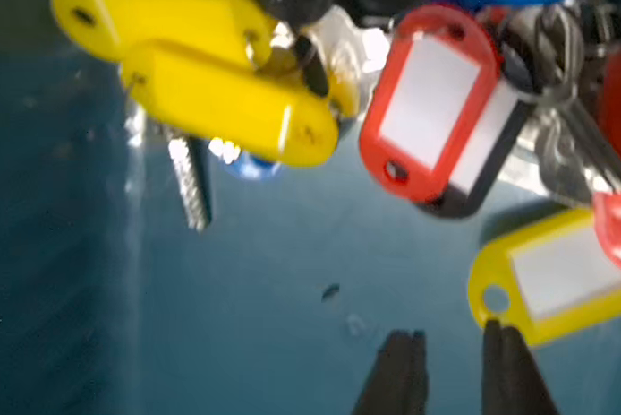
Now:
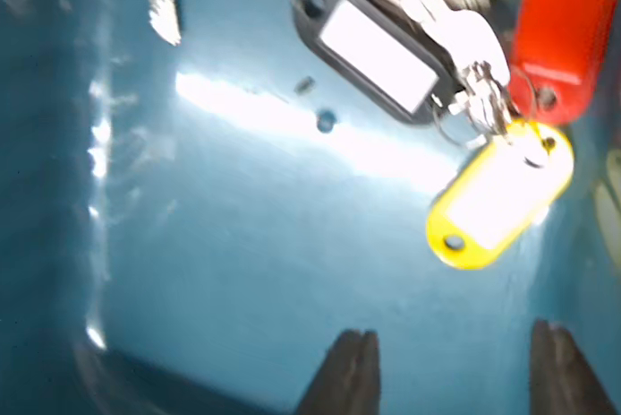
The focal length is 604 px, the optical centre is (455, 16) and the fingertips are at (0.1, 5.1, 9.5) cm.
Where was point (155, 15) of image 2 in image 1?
[183, 209]
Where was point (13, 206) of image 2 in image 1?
[48, 395]
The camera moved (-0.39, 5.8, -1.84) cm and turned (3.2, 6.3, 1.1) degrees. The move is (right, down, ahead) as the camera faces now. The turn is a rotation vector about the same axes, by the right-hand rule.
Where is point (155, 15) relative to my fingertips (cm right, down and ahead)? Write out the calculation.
In image 1: (183, 209)
Lens distortion: small
Without the rotation = (183, 209) rotated by (-3.2, -6.3, -1.1) degrees = (96, 266)
Disparity in y = 266 - 15 = 251 px
Pixels from centre = 266 - 16 = 250 px
Depth = (focal length * move down - pixels from centre * move ahead) / disparity = (604 * 5.8 - 250 * (-1.84)) / 251 = (3503.2 - (-460)) / 251 = 3963.2 / 251 = 15.8 cm
Right of the camera = (x - centre x) * depth / focal length = (155 - 455) * 15.8 / 604 = -7.8 cm
Down from the camera = (y - centre y) * depth / focal length = (15 - 16) * 15.8 / 604 = 0.0 cm
From the fingertips = (right, down, depth) - fingertips = (-7.8, 0.0, 15.8) - (0.1, 5.1, 9.5) = (-7.9, -5.1, 6.3) cm
Would the fingertips close on that exact spot? no
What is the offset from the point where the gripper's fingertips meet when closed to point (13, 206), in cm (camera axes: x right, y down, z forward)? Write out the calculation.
In image 1: (48, 395)
Lens distortion: small
Without the rotation = (48, 395) rotated by (-3.2, -6.3, -1.1) degrees = (-68, 490)
Disparity in y = 490 - 206 = 284 px
Pixels from centre = 490 - 16 = 474 px
Depth = (focal length * move down - pixels from centre * move ahead) / disparity = (604 * 5.8 - 474 * (-1.84)) / 284 = (3503.2 - (-872.16)) / 284 = 4375.36 / 284 = 15.4 cm
Right of the camera: about -11.3 cm
Down from the camera: about 4.5 cm
From the fingertips = (right, down, depth) - fingertips = (-11.3, 4.5, 15.4) - (0.1, 5.1, 9.5) = (-11.4, -0.6, 5.9) cm
Would the fingertips close on that exact spot? no
